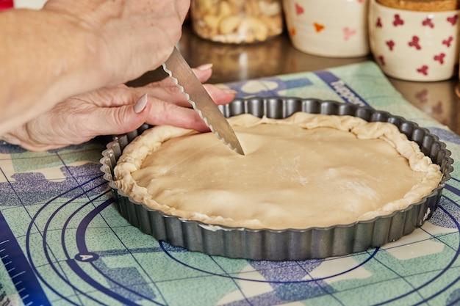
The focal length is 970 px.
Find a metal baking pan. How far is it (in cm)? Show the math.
Position in the image: (286, 238)
Edges: (121, 214), (447, 179)
Apparent span = sqrt((447 - 121)^2 + (214 - 179)^2) = 328 px
Actual span ≈ 24.6 cm
Depth = focal length * actual span / apparent span = 970 * 24.6 / 328 = 72.8 cm
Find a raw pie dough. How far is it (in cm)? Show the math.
Position in the image: (278, 172)
Edges: (115, 174), (439, 169)
Apparent span = sqrt((439 - 115)^2 + (174 - 169)^2) = 324 px
Actual span ≈ 26.6 cm
Depth = focal length * actual span / apparent span = 970 * 26.6 / 324 = 79.6 cm
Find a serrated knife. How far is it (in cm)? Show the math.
Position in the image: (200, 100)
Edges: (170, 56), (241, 154)
Apparent span = sqrt((241 - 170)^2 + (154 - 56)^2) = 121 px
Actual span ≈ 10.1 cm
Depth = focal length * actual span / apparent span = 970 * 10.1 / 121 = 81.0 cm
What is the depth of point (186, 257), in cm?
73.1
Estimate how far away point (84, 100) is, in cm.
86.5
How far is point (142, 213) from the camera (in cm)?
74.7
